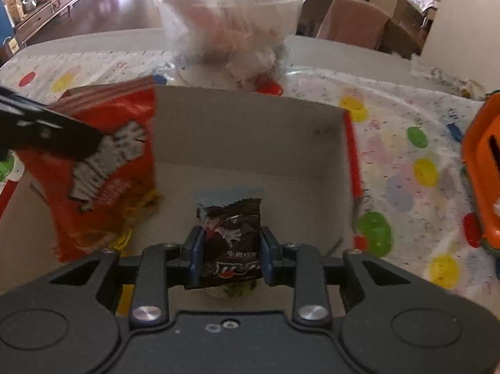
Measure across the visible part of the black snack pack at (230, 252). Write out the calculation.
Real size: about 3.9 cm
Edges: (229, 203), (232, 281)
Size in pixels = sqrt((232 - 229)^2 + (281 - 203)^2) = 78 px
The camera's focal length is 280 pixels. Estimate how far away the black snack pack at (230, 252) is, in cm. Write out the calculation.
Depth = focal length * real size / size in pixels = 280 * 3.9 / 78 = 14.0 cm
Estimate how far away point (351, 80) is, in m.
0.426
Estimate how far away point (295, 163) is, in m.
0.291
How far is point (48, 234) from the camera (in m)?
0.237
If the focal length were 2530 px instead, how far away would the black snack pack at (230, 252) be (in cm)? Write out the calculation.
Depth = focal length * real size / size in pixels = 2530 * 3.9 / 78 = 126.5 cm
